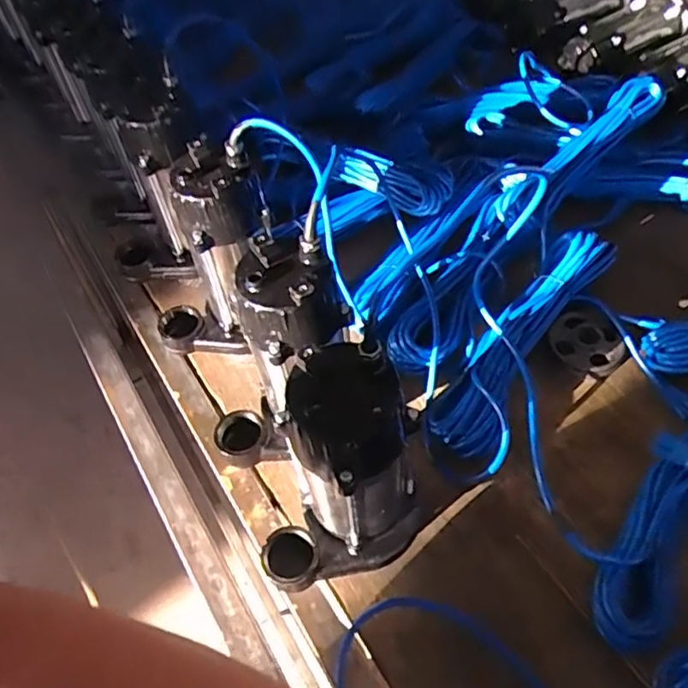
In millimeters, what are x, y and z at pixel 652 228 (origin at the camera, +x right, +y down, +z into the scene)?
(453, -170, 904)

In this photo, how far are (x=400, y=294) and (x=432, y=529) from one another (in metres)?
0.297

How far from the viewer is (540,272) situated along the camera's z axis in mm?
803

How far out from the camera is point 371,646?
577mm

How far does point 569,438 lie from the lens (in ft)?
2.311

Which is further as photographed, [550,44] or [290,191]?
[550,44]

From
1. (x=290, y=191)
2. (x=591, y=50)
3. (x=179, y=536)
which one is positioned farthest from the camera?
(x=591, y=50)

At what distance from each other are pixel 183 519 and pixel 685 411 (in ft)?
1.890

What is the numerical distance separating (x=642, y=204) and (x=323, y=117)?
54.7 centimetres

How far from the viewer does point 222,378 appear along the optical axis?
788mm

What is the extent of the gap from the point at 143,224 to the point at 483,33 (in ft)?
2.611

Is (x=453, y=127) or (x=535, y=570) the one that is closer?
(x=535, y=570)

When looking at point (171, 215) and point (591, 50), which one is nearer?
point (171, 215)

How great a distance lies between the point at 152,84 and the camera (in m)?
0.731

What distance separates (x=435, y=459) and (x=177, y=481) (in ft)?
0.957

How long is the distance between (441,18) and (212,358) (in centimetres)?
82.0

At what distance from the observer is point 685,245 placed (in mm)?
885

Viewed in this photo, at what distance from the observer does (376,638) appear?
57.8 cm

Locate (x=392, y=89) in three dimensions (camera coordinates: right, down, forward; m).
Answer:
(0.085, -0.450, 1.088)

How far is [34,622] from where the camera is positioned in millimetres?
311

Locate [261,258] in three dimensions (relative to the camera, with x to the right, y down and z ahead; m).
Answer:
(-0.071, -0.074, 0.527)

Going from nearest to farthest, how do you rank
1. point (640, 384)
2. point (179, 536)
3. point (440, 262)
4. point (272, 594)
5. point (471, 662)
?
point (471, 662) < point (179, 536) < point (640, 384) < point (440, 262) < point (272, 594)

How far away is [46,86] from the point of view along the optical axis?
3.851 feet
